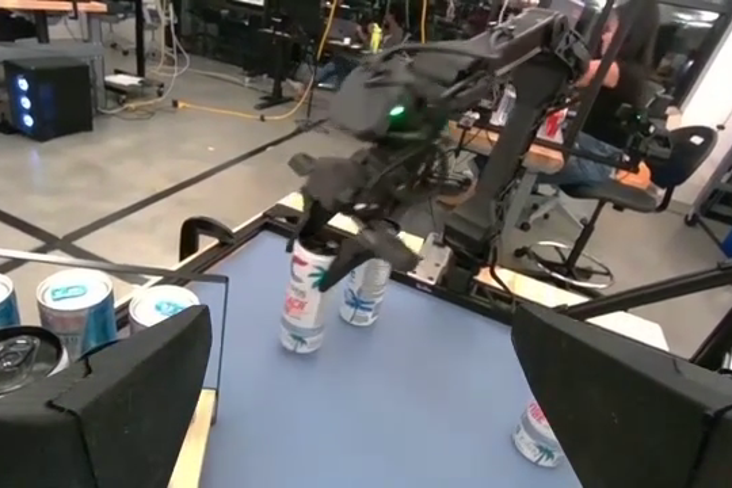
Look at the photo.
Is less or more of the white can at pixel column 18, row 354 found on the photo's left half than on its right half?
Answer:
more
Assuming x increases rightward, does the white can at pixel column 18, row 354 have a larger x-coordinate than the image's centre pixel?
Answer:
no
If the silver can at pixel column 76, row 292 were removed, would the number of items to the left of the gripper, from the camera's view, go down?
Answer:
yes
